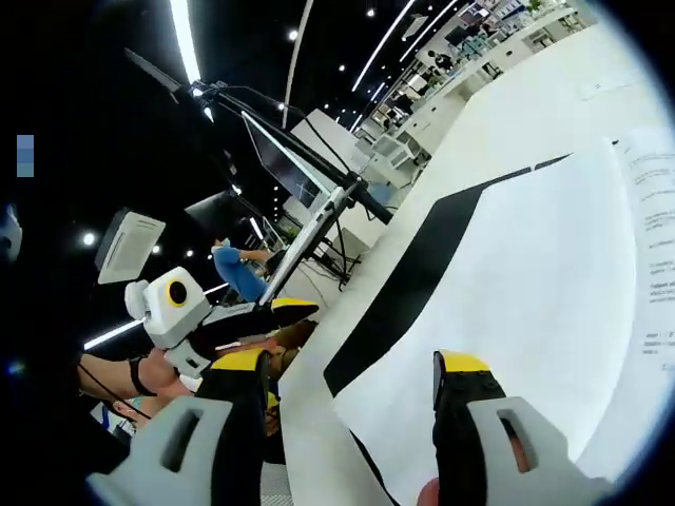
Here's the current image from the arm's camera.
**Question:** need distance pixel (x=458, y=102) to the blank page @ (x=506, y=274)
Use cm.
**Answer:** approx 268.5 centimeters

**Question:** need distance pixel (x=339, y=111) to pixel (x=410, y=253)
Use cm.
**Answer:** approx 536.4 centimeters

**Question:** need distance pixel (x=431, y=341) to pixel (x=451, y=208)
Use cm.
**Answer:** approx 20.0 centimeters

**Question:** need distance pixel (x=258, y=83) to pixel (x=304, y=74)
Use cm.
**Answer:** approx 101.5 centimeters

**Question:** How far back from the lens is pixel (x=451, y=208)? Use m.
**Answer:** Roughly 0.286 meters.

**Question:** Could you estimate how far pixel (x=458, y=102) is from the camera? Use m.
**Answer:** Depth: 1.817 meters.

